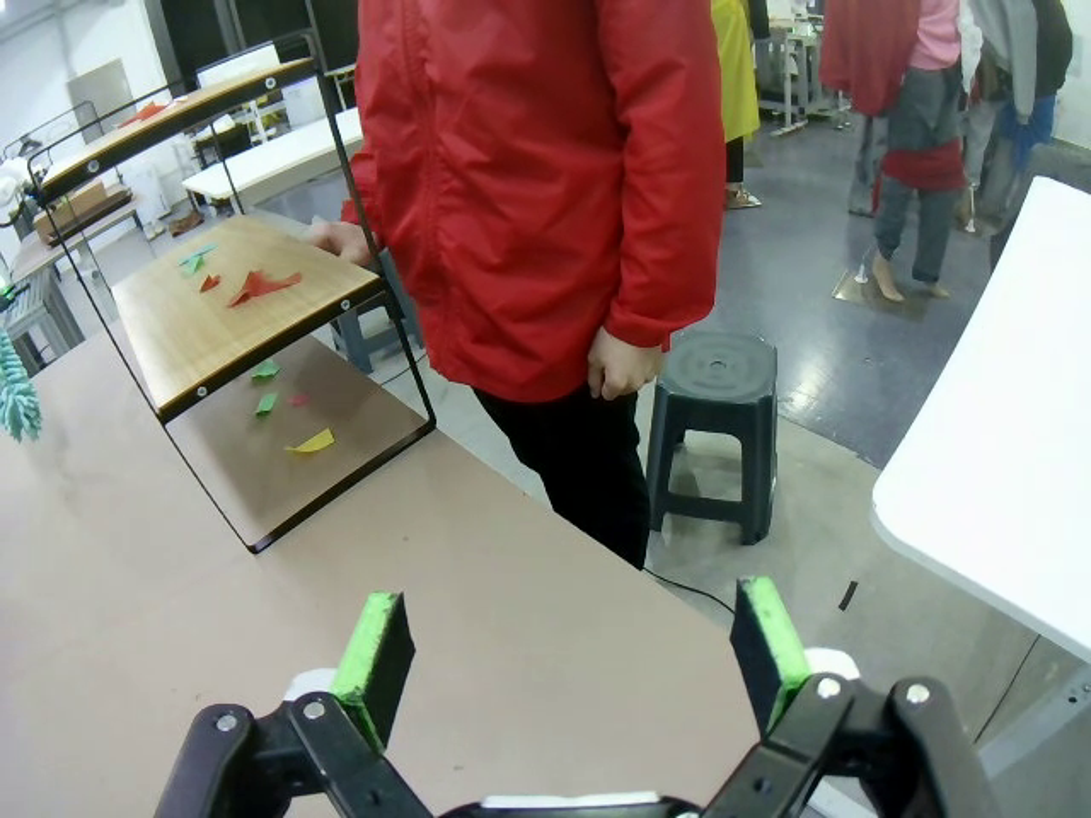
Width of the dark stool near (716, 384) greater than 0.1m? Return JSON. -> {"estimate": true}
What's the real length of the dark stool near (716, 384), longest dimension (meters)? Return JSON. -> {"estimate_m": 0.44}
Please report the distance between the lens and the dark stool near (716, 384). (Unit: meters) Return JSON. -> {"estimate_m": 1.27}
